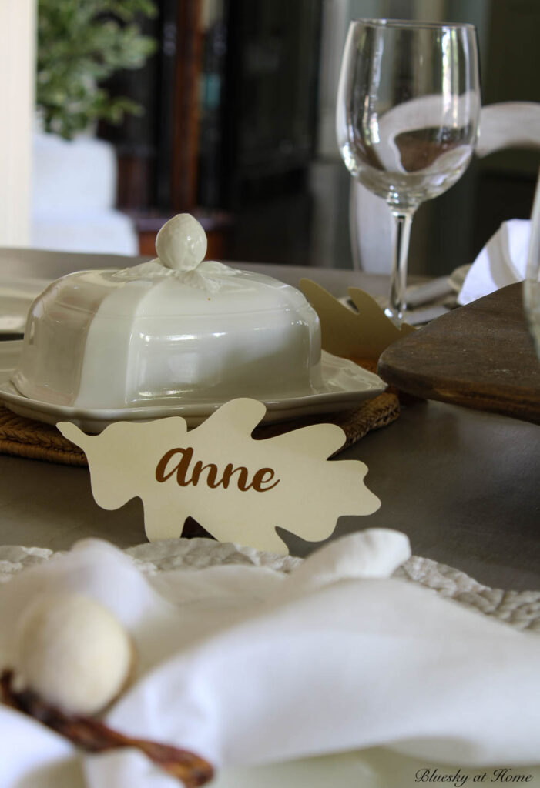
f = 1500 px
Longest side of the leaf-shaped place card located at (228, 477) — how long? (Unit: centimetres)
about 13.4 centimeters
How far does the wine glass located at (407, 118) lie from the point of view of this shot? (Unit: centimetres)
about 85.5 centimeters
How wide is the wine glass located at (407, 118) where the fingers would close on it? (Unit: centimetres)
about 8.3 centimeters
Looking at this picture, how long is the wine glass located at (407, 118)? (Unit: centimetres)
about 17.6 centimeters
